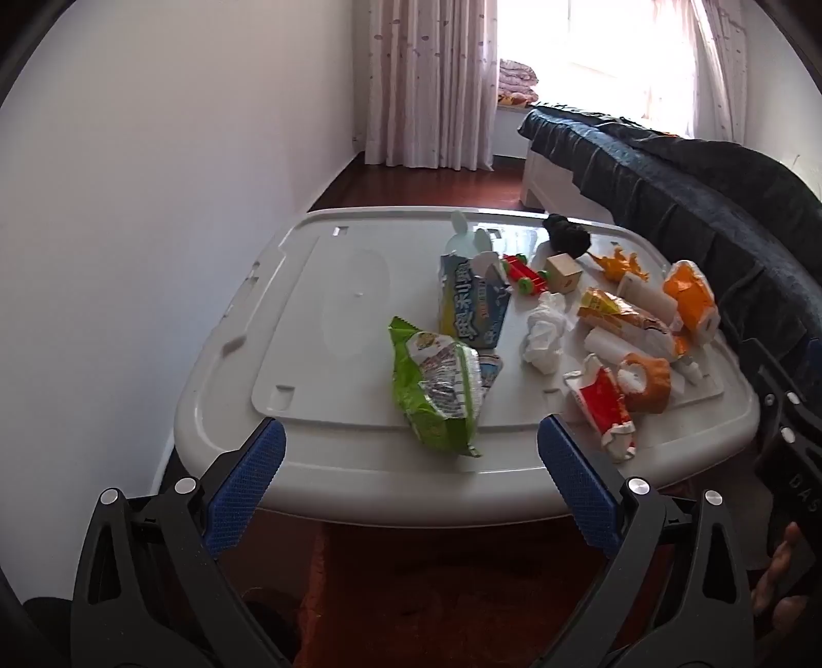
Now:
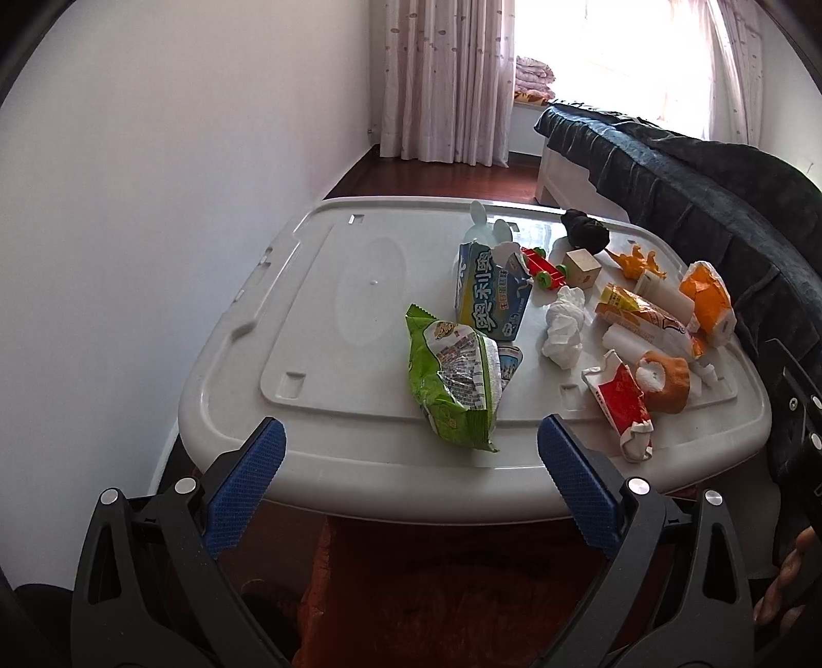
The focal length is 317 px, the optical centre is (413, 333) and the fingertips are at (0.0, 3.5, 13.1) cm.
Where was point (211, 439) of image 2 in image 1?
[206, 450]
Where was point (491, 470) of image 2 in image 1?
[476, 475]
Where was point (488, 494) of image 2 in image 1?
[474, 497]
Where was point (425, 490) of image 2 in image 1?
[411, 496]
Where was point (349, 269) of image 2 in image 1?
[334, 282]
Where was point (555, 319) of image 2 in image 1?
[535, 326]
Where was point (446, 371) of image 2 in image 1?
[427, 380]
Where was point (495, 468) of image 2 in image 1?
[479, 472]
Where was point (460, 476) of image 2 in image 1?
[445, 481]
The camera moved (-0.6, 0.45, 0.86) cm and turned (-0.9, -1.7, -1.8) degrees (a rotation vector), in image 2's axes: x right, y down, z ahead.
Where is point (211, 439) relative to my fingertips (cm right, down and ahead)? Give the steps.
In image 1: (206, 450)
Lens distortion: too large to triangulate
Estimated depth: about 18.9 cm
Right of the camera: about -14.8 cm
Down from the camera: about 7.7 cm
From the fingertips = (right, down, depth) - fingertips = (-14.8, 7.7, 18.9) - (0.0, 3.5, 13.1) = (-14.8, 4.2, 5.8) cm
Between the fingers? no
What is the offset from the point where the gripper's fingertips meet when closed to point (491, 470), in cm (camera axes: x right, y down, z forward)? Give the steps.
In image 1: (476, 475)
Lens distortion: too large to triangulate
Estimated depth: about 18.4 cm
Right of the camera: about 5.0 cm
Down from the camera: about 8.7 cm
From the fingertips = (right, down, depth) - fingertips = (5.0, 8.7, 18.4) - (0.0, 3.5, 13.1) = (5.0, 5.2, 5.3) cm
Between the fingers? no
